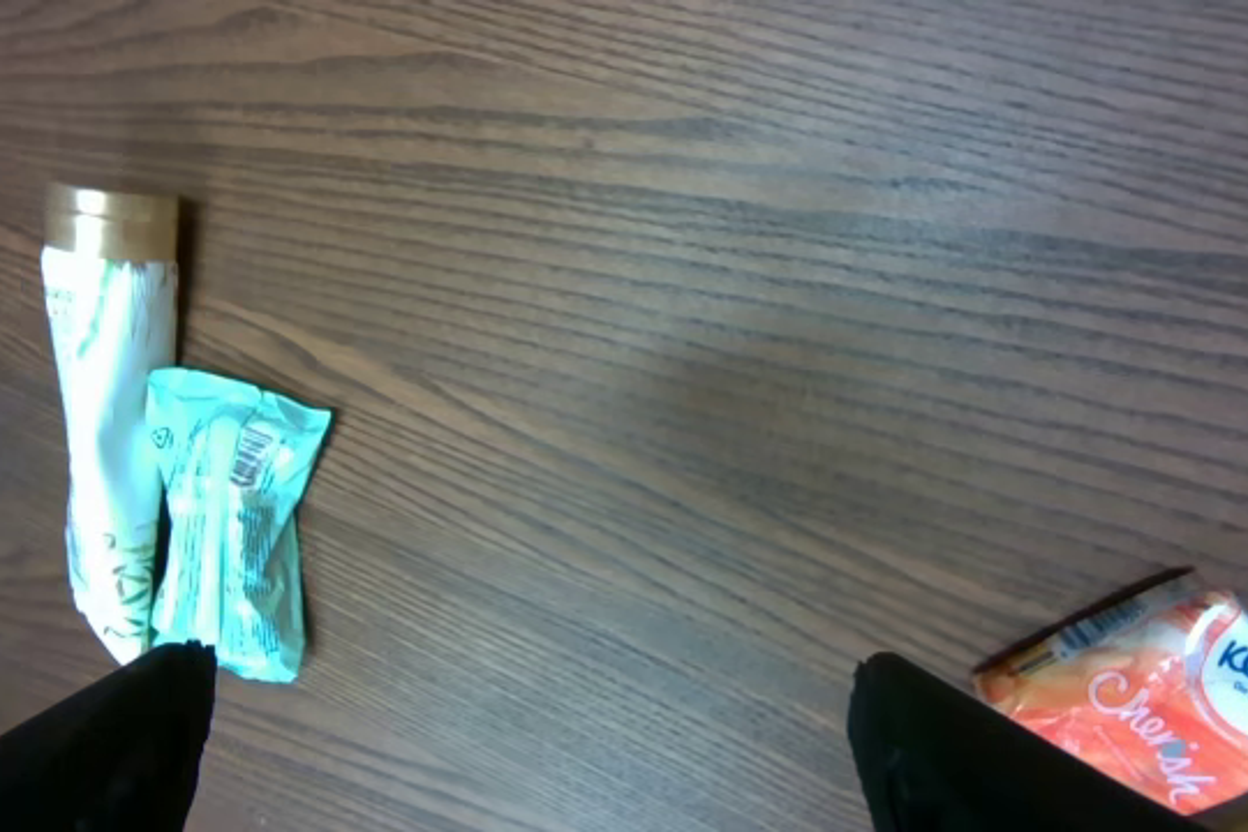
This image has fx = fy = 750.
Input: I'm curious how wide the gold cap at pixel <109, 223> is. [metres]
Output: Close to 0.024m.
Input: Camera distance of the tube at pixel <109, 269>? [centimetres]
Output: Approximately 28.7cm.
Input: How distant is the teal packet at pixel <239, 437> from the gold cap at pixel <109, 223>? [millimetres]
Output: That's roughly 95mm.
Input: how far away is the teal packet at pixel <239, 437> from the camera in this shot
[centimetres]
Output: Somewhere near 30.2cm.
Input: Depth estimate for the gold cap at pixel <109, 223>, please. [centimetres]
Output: Looks like 28.5cm.
